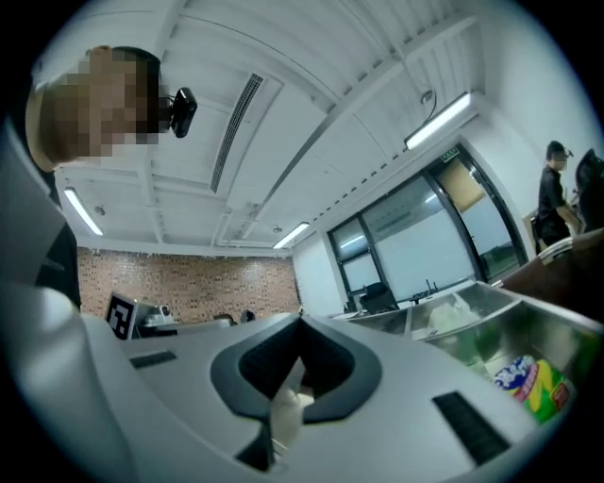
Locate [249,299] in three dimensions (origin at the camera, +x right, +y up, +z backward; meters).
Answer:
(-1.361, -1.521, -3.367)

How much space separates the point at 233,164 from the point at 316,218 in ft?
8.249

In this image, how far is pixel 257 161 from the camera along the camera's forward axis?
150.0 cm

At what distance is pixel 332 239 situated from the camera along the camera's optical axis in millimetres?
3739

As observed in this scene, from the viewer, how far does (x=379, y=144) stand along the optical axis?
1.958m

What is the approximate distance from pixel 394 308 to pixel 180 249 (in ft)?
14.881

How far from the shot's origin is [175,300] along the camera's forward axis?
242.7 centimetres

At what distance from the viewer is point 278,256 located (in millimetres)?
4269

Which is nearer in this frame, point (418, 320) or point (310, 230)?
point (418, 320)

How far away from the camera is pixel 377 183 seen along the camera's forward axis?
261.6 centimetres

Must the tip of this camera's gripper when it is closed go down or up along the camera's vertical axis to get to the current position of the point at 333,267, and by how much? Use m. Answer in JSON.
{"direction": "down", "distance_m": 0.607}

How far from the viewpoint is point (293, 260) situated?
448.3 cm

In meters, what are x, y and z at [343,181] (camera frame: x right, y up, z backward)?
(0.819, 1.168, -2.663)

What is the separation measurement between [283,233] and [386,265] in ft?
9.047

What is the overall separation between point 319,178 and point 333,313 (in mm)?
2954

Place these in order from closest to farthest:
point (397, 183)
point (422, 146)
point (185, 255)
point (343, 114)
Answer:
point (343, 114) < point (422, 146) < point (397, 183) < point (185, 255)

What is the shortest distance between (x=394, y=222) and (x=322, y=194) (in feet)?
5.430

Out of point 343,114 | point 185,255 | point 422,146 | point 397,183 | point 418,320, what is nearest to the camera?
point 418,320

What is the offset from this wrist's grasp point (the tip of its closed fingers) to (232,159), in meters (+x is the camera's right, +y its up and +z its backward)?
(-0.837, 1.019, -1.374)

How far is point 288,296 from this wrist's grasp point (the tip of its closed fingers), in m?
4.157

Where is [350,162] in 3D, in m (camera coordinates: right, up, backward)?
(0.833, 1.355, -2.245)

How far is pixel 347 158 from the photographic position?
2.150 meters

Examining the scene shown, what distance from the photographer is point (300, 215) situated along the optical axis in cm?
343.7

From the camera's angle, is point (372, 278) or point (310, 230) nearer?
point (372, 278)

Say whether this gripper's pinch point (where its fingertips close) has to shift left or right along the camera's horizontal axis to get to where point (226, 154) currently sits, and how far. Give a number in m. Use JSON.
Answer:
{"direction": "left", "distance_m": 0.858}

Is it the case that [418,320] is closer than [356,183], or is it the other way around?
[418,320]

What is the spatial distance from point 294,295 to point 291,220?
2.210 meters
